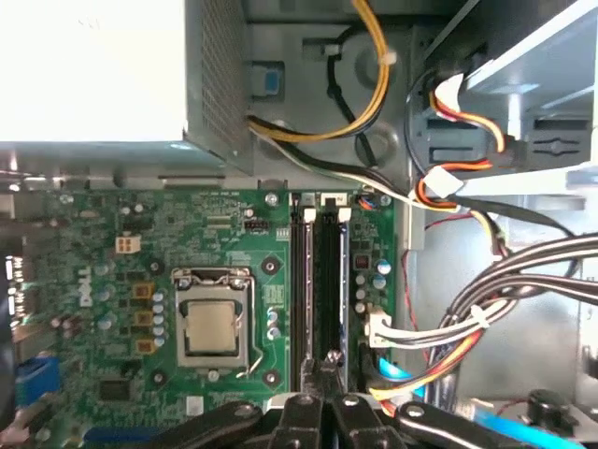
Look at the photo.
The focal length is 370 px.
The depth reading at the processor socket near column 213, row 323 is 0.239m.
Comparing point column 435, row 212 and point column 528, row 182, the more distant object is point column 435, row 212.
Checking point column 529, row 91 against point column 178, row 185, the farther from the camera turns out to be point column 178, row 185.
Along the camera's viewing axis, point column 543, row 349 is 0.268m out.
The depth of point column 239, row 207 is 0.240m.
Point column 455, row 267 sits 0.259m from the camera.
